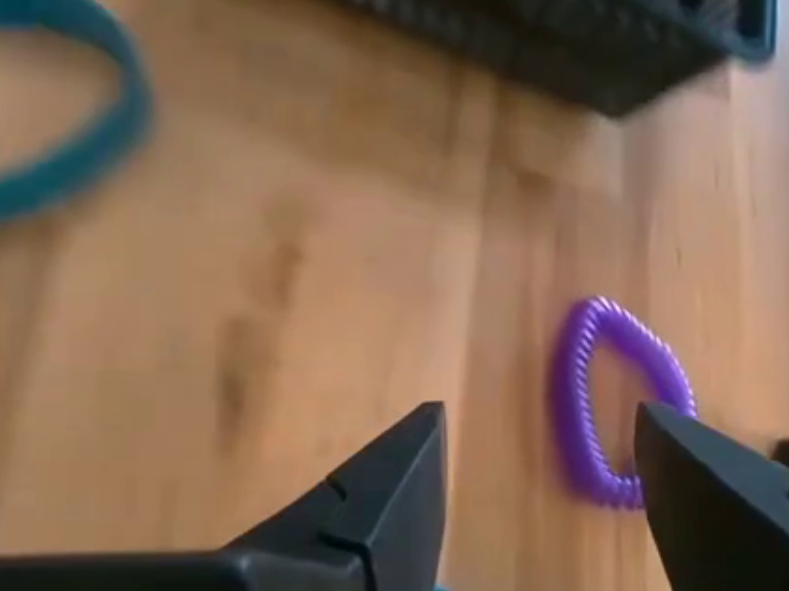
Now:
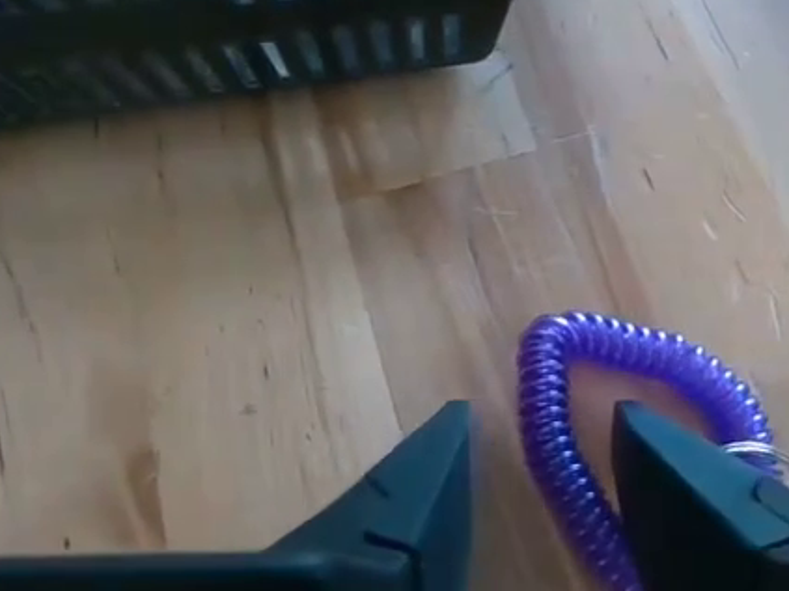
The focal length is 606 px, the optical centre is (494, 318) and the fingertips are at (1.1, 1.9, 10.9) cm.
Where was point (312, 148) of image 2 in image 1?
[484, 114]
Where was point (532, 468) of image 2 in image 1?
[547, 390]
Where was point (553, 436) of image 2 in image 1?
[574, 378]
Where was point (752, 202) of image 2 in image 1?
[730, 299]
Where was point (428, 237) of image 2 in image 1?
[535, 216]
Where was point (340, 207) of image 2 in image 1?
[486, 165]
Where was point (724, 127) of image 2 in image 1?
[732, 247]
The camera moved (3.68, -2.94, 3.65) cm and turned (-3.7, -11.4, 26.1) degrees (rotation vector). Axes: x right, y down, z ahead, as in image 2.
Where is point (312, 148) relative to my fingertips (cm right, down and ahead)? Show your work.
Match in image 1: (484, 114)
Lens distortion: small
Without the rotation = (484, 114) rotated by (3.7, 11.4, -26.1) degrees = (502, 69)
Shift in x = 502 - 312 = 190 px
Pixels from centre = 502 - 494 = 8 px
Depth = (focal length · move right - pixels from centre · move ahead) / shift = (606 · 3.68 - 8 · 3.65) / 190 = (2230.08 - 29.2) / 190 = 2200.88 / 190 = 11.6 cm
Right of the camera = (x - centre x) · depth / focal length = (312 - 494) · 11.6 / 606 = -3.5 cm
Down from the camera = (y - centre y) · depth / focal length = (148 - 318) · 11.6 / 606 = -3.3 cm
Offset = (right, down, depth) - fingertips = (-3.5, -3.3, 11.6) - (1.1, 1.9, 10.9) = (-4.6, -5.2, 0.7) cm
Would the fingertips close on that exact spot? no
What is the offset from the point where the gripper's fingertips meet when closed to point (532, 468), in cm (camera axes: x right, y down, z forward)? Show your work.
Match in image 1: (547, 390)
Lens distortion: small
Without the rotation = (547, 390) rotated by (3.7, 11.4, -26.1) degrees = (687, 294)
Shift in y = 294 - 468 = -174 px
Pixels from centre = 294 - 318 = -24 px
Depth = (focal length · move down - pixels from centre · move ahead) / shift = (606 · (-2.94) - (-24) · 3.65) / (-174) = (-1781.64 - (-87.6)) / (-174) = -1694.04 / (-174) = 9.7 cm
Right of the camera = (x - centre x) · depth / focal length = (532 - 494) · 9.7 / 606 = 0.6 cm
Down from the camera = (y - centre y) · depth / focal length = (468 - 318) · 9.7 / 606 = 2.4 cm
Offset = (right, down, depth) - fingertips = (0.6, 2.4, 9.7) - (1.1, 1.9, 10.9) = (-0.5, 0.5, -1.2) cm
Would the fingertips close on that exact spot? yes
